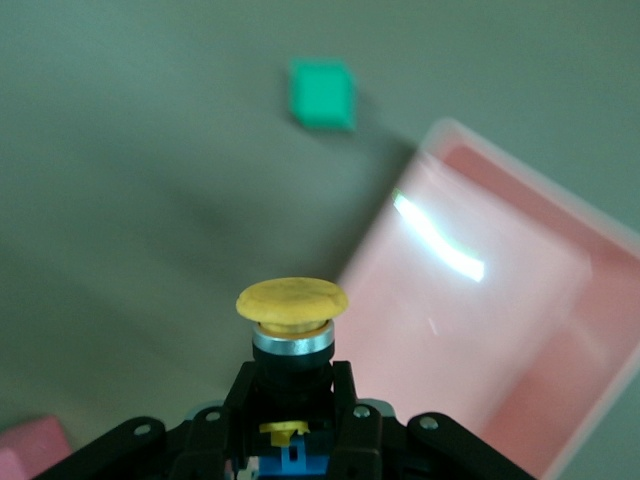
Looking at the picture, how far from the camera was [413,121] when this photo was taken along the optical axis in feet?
1.30

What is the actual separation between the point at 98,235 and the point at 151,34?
217 millimetres

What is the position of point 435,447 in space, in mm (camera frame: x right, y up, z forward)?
(29, -53, 99)

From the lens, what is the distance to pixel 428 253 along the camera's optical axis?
0.41m

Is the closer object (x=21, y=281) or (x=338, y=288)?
(x=338, y=288)

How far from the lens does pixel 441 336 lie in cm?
42.3

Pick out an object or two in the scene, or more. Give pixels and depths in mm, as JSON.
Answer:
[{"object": "button", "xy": [293, 310], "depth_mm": 132}, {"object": "pink tray", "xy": [521, 330], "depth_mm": 420}]

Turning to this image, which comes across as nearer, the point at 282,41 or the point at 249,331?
the point at 282,41

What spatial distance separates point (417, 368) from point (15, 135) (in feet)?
1.64

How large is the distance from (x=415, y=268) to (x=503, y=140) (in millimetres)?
161

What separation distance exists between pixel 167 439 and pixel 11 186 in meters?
0.43

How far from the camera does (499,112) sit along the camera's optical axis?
15.56 inches

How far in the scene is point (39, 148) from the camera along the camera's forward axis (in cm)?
40.6

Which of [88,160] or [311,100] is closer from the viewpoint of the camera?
[311,100]

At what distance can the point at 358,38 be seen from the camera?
38.9 centimetres

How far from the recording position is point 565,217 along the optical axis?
33.8cm

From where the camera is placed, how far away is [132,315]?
1.398 feet

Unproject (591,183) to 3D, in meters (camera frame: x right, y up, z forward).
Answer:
(0.283, 0.061, 0.403)
